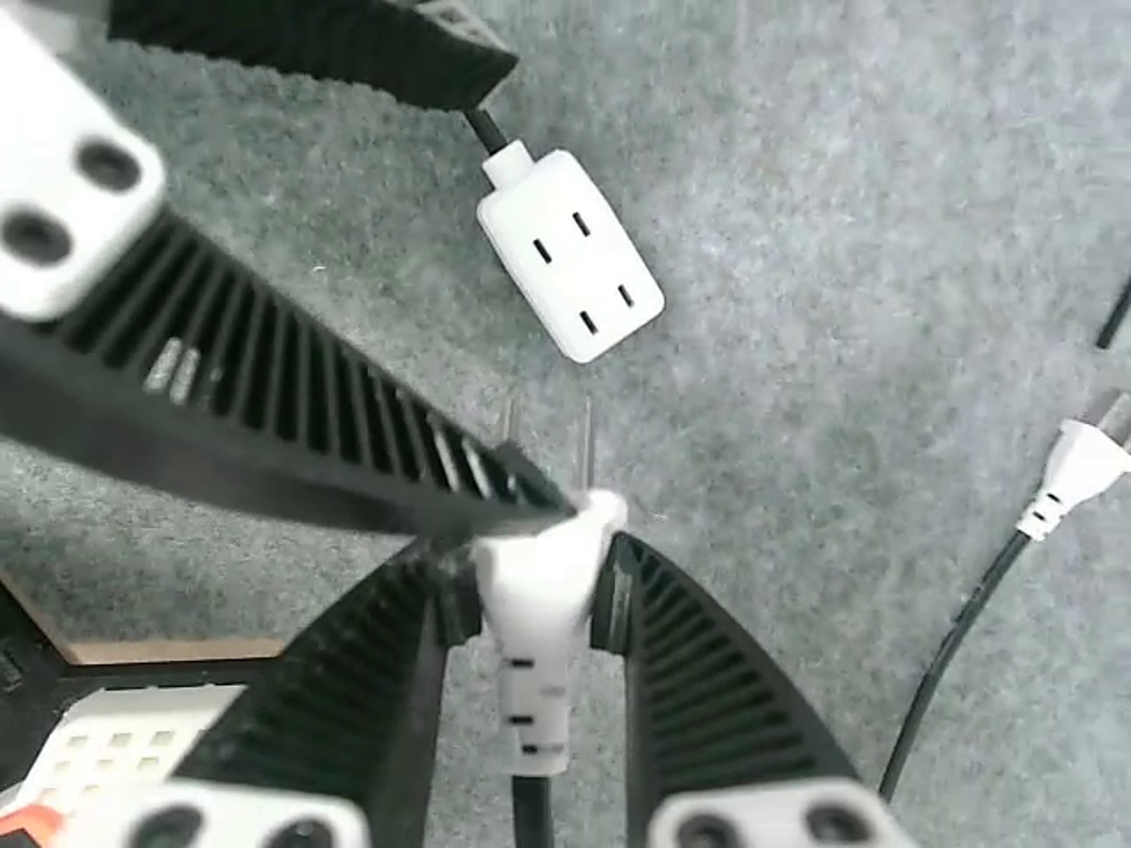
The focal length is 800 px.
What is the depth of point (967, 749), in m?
0.291
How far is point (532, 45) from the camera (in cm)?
22.4
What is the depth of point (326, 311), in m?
0.225
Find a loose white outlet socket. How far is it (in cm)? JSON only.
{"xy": [576, 255], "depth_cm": 21.7}
